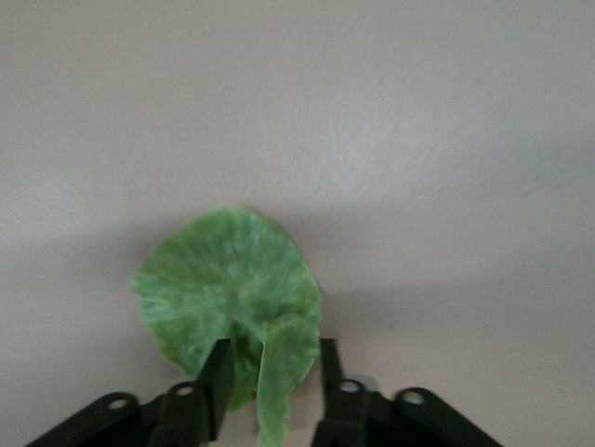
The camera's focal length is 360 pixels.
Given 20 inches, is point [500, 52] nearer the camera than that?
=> yes
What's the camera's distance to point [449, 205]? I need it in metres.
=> Around 0.196 metres.
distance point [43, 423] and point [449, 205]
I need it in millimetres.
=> I'd say 262 millimetres.
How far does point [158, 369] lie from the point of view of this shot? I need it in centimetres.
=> Maybe 20.4 centimetres.
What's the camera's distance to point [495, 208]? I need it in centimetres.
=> 19.6 centimetres, roughly.
